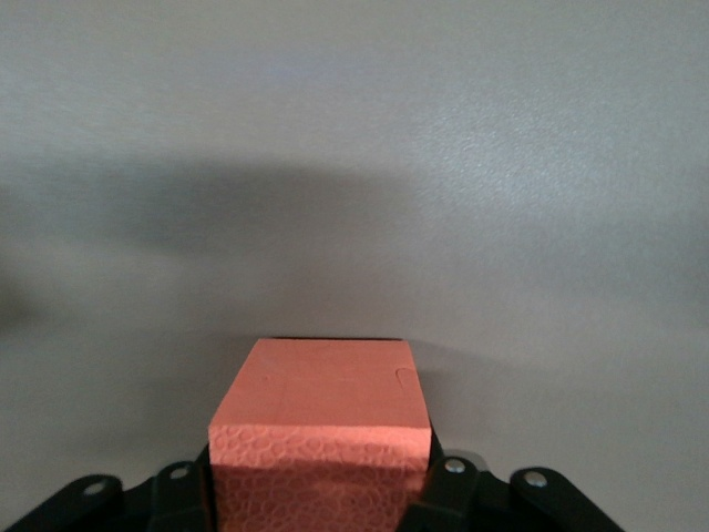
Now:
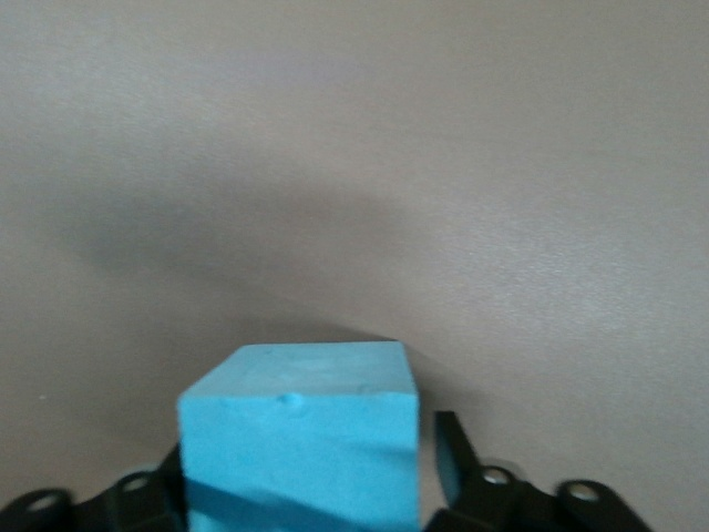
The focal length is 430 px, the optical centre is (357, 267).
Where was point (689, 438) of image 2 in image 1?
[158, 165]
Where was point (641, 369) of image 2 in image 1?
[85, 112]
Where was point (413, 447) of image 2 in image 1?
moved
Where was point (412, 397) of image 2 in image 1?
moved
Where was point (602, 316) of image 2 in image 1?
[22, 70]
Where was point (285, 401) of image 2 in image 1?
moved
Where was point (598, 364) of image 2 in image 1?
[44, 121]
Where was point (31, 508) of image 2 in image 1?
on the gripper
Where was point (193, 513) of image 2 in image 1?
on the gripper
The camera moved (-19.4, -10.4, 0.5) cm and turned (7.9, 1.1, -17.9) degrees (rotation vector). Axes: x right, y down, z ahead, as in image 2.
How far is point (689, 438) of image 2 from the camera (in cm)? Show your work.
Same point in image 1: (158, 165)
Lens distortion: small
With the camera's turn undone = (158, 165) rotated by (-7.9, -1.1, 17.9) degrees = (186, 169)
Disparity in x = 186 - 689 = -503 px
Pixels from centre = 186 - 357 = -171 px
Depth = (focal length · move right - pixels from centre · move ahead) / disparity = (430 · (-19.4) - (-171) · 0.5) / (-503) = (-8342 - (-85.5)) / (-503) = -8256.5 / (-503) = 16.4 cm
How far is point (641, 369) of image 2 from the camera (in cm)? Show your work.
Same point in image 1: (85, 112)
Lens distortion: small
With the camera's turn undone = (85, 112) rotated by (-7.9, -1.1, 17.9) degrees = (137, 101)
Disparity in x = 137 - 641 = -504 px
Pixels from centre = 137 - 357 = -220 px
Depth = (focal length · move right - pixels from centre · move ahead) / disparity = (430 · (-19.4) - (-220) · 0.5) / (-504) = (-8342 - (-110)) / (-504) = -8232 / (-504) = 16.3 cm
